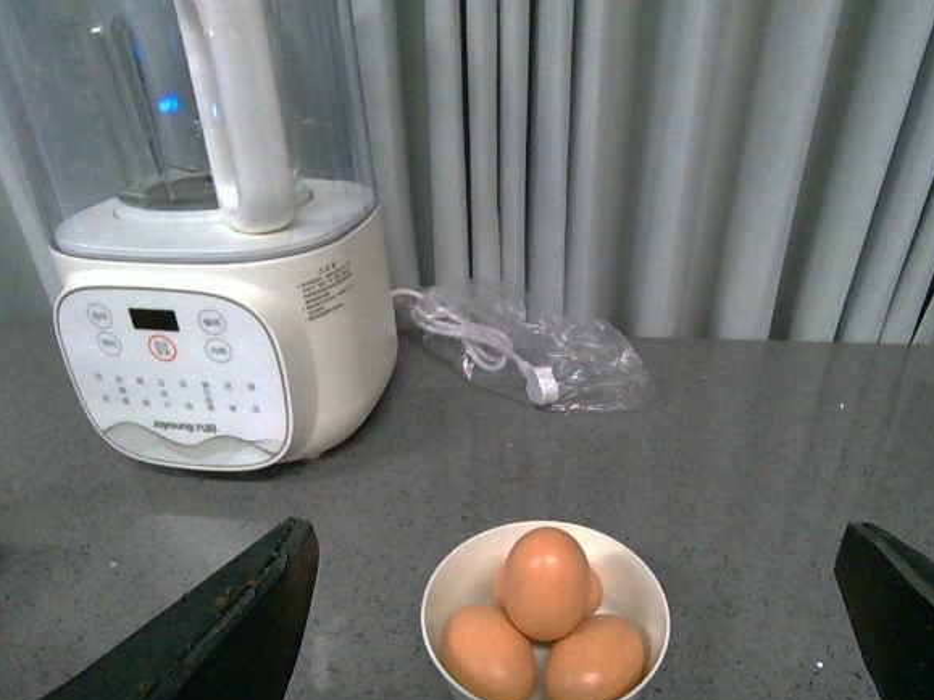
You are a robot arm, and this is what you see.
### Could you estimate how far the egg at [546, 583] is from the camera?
0.292 m.

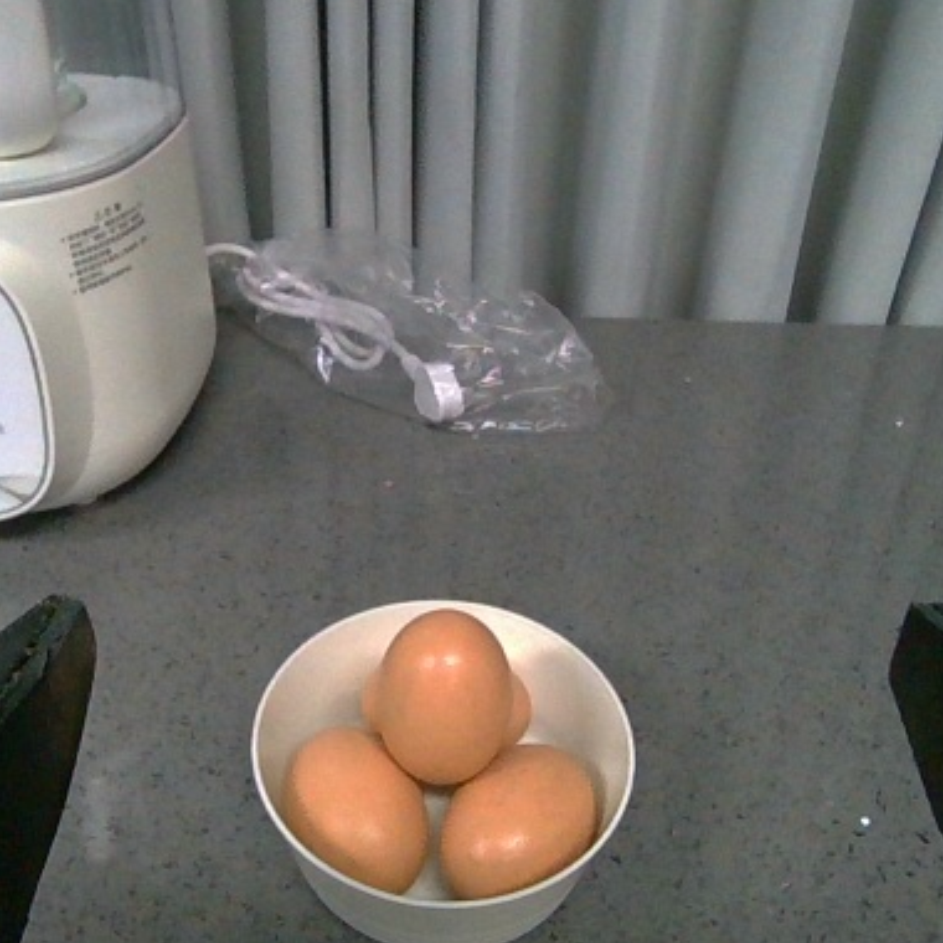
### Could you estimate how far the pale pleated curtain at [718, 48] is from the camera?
0.612 m.

